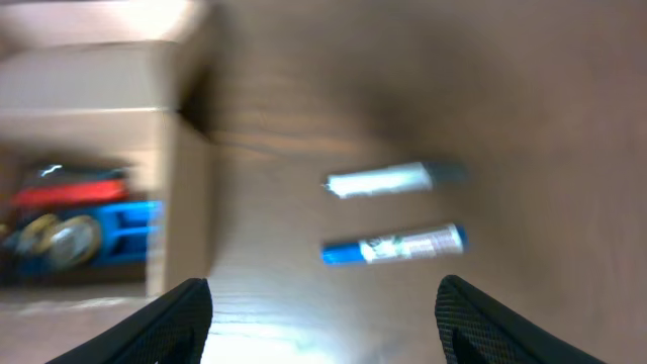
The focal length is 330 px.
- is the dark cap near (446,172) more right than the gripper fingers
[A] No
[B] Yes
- B
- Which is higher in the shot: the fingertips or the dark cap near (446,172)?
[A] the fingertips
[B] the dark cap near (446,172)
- B
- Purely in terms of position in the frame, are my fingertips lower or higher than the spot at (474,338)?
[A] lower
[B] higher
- B
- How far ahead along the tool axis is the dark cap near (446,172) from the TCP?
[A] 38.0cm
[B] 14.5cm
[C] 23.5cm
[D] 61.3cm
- C
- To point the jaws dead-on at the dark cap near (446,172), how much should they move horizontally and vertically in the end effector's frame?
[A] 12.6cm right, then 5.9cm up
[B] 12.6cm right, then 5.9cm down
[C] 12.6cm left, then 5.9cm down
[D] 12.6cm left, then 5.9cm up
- B
